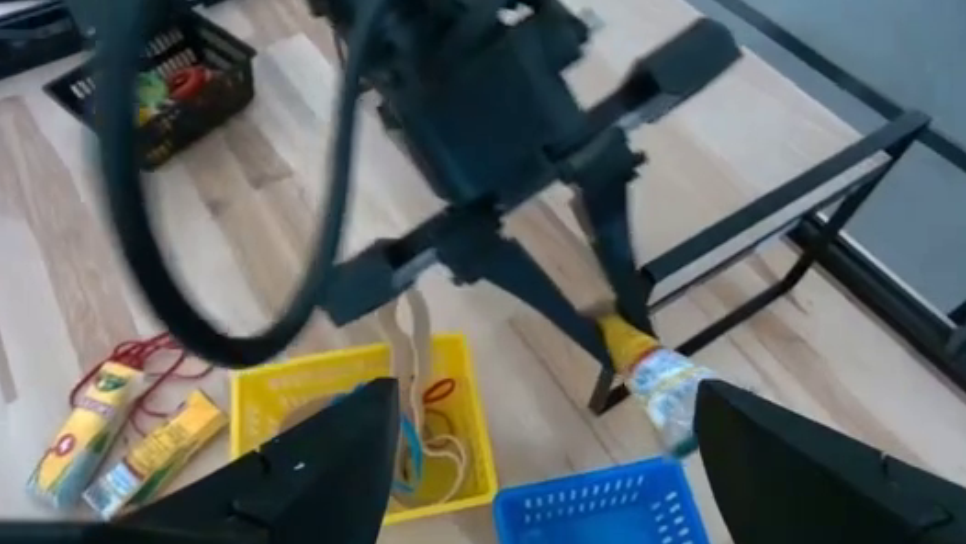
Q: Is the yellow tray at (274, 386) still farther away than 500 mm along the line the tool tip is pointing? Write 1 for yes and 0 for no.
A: 0
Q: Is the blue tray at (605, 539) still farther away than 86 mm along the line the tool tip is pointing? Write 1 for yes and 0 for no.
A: 1
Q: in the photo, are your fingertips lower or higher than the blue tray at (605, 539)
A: Higher.
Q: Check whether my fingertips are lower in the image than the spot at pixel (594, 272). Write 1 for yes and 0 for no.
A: 1.
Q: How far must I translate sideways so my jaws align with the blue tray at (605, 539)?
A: 6.0 cm to the right.
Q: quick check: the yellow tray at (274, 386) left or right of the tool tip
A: Left.
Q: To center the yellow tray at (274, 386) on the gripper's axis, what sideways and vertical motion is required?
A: 15.7 cm to the left and 13.8 cm down.
